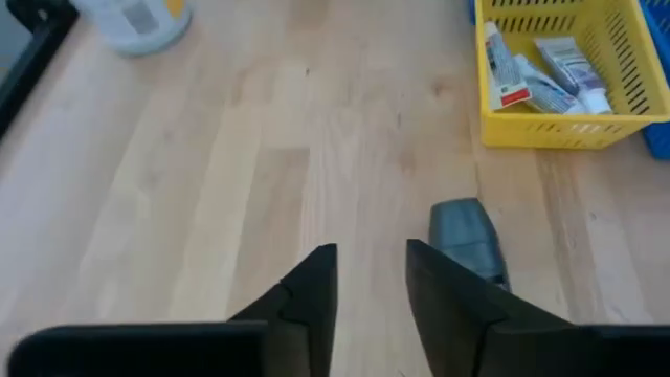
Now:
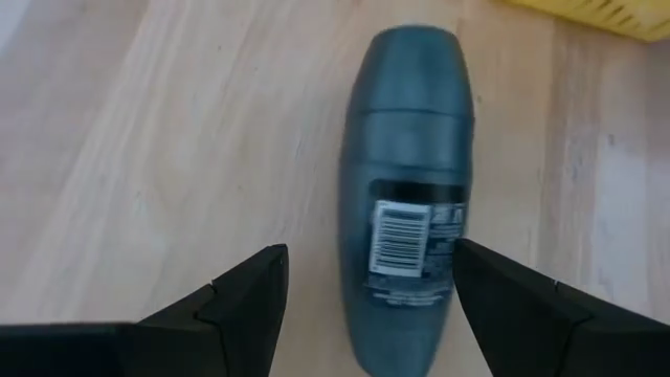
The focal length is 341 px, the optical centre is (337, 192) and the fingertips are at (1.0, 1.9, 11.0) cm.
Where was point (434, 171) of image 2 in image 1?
[483, 271]
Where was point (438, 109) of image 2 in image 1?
[477, 240]
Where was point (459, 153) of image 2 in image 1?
[494, 259]
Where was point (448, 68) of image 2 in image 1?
[476, 215]
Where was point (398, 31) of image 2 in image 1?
[445, 204]
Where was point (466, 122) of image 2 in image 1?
[492, 240]
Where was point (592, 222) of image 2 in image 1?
[596, 275]
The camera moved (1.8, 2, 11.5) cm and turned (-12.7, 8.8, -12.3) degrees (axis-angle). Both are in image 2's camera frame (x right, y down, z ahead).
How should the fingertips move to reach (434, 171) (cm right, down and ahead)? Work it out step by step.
Same point in image 1: (483, 271)
Lens distortion: small
Corrected for the turn = (483, 271) rotated by (12.7, -8.8, 12.3) degrees = (410, 214)
Parallax in y = 214 - 171 = 43 px
Pixels from centre = 214 - 192 = 22 px
Depth = (focal length * move down - pixels from centre * move ahead) / parallax = (341 * 2 - 22 * 11.5) / 43 = (682 - 253) / 43 = 429 / 43 = 10.0 cm
Right of the camera = (x - centre x) * depth / focal length = (434 - 337) * 10.0 / 341 = 2.8 cm
Down from the camera = (y - centre y) * depth / focal length = (171 - 192) * 10.0 / 341 = -0.6 cm
Offset = (right, down, depth) - fingertips = (2.8, -0.6, 10.0) - (1.0, 1.9, 11.0) = (1.8, -2.5, -1.0) cm
Between the fingers? no
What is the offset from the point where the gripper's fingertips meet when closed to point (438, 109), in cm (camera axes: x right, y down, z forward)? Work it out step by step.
Same point in image 1: (477, 240)
Lens distortion: small
Corrected for the turn = (477, 240) rotated by (12.7, -8.8, 12.3) degrees = (413, 186)
Parallax in y = 186 - 109 = 77 px
Pixels from centre = 186 - 192 = -6 px
Depth = (focal length * move down - pixels from centre * move ahead) / parallax = (341 * 2 - (-6) * 11.5) / 77 = (682 - (-69)) / 77 = 751 / 77 = 9.8 cm
Right of the camera = (x - centre x) * depth / focal length = (438 - 337) * 9.8 / 341 = 2.9 cm
Down from the camera = (y - centre y) * depth / focal length = (109 - 192) * 9.8 / 341 = -2.4 cm
Offset = (right, down, depth) - fingertips = (2.9, -2.4, 9.8) - (1.0, 1.9, 11.0) = (1.9, -4.3, -1.2) cm
Between the fingers? no
